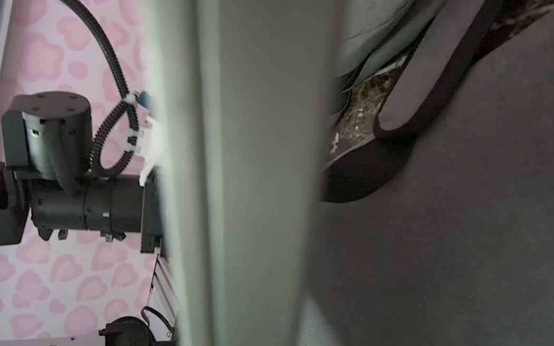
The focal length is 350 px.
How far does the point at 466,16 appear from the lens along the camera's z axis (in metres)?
0.265

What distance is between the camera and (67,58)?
26.37 inches

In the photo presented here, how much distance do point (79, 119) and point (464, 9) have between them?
315 mm

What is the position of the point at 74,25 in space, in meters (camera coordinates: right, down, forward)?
(-0.412, -0.280, 0.665)

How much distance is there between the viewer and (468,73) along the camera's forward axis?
24.5 centimetres

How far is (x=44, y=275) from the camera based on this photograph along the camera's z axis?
2.362ft

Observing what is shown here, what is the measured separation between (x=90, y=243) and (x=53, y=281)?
0.106m

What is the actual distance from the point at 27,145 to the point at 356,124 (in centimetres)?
30.6

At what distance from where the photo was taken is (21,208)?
30.0cm

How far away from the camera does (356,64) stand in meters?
0.328

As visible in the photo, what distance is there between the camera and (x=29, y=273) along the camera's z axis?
704 millimetres

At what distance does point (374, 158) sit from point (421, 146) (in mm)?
38

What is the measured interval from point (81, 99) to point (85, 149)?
4.5 cm

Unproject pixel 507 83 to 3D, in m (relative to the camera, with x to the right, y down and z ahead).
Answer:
(0.132, -0.049, 0.222)

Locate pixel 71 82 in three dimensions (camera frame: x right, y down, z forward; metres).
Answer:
(-0.427, -0.176, 0.682)

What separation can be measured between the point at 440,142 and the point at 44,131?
0.304m

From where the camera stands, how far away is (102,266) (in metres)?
0.778

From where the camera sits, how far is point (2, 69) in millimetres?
613
